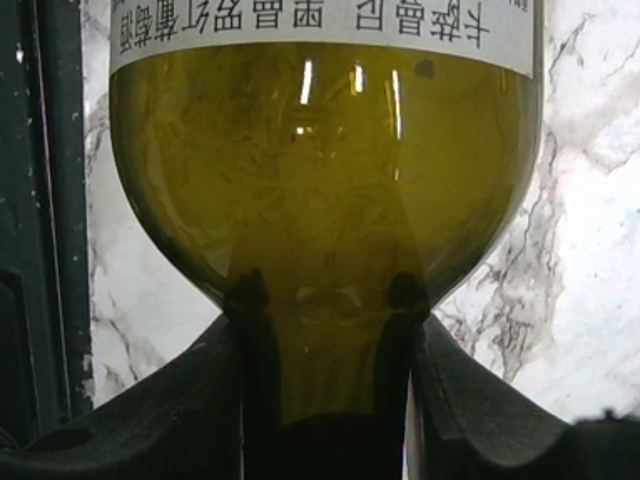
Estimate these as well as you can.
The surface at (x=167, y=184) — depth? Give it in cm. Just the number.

9.8

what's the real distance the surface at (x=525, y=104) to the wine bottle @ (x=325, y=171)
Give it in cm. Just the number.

3.4

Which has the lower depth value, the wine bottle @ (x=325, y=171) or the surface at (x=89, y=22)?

wine bottle @ (x=325, y=171)

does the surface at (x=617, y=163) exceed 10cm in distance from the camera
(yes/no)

yes

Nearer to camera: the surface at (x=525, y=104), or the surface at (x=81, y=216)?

surface at (x=525, y=104)

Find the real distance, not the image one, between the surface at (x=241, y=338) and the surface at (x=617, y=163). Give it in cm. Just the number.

22.9

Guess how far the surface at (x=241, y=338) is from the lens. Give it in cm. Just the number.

11.7

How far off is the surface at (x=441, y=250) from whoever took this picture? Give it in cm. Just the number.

9.9

